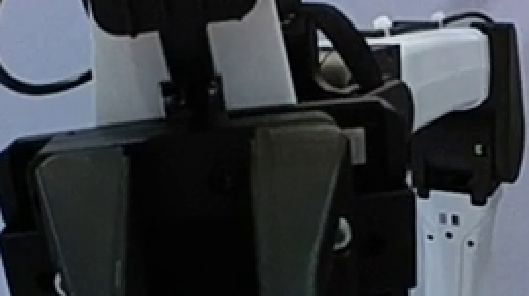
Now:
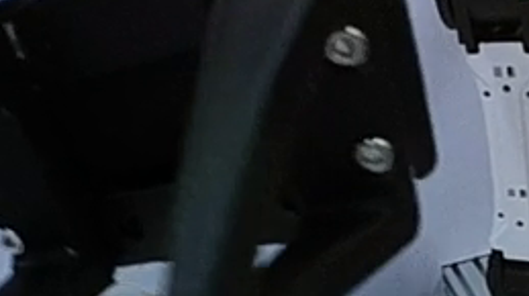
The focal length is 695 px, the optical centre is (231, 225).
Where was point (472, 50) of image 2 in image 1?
[423, 194]
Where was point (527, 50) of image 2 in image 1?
[474, 202]
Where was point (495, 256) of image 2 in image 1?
out of view
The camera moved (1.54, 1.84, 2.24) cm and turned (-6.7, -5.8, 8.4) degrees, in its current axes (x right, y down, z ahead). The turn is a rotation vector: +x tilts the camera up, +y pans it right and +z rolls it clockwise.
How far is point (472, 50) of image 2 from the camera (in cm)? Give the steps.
Match in image 1: (423, 194)
Lens distortion: too large to triangulate
Depth ~ 48.3 cm
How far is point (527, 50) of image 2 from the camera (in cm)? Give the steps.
Match in image 1: (474, 202)
Lens distortion: too large to triangulate
Depth ~ 45.9 cm
